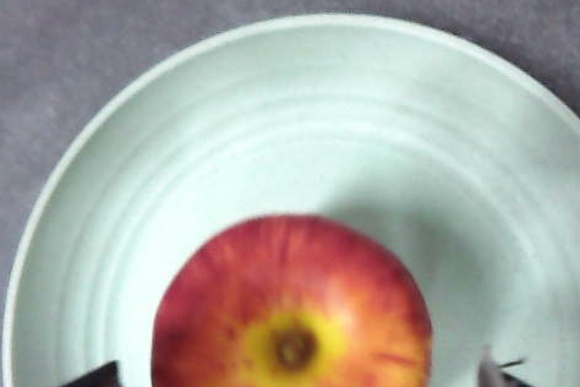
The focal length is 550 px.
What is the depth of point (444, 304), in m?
0.177
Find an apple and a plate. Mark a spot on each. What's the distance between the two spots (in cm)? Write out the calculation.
Apple: pixel (290, 360), depth ≈ 12.1 cm
Plate: pixel (386, 125), depth ≈ 17.7 cm
Gap across the image ≈ 7.3 cm
Depth gap = 17.7 - 12.1 = 5.6 cm
Straight-line distance = √(gap across the image² + depth gap²) = √(7.3² + 5.6²) = 9.2 cm
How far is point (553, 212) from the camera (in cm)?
16.5
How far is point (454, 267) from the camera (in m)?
0.177
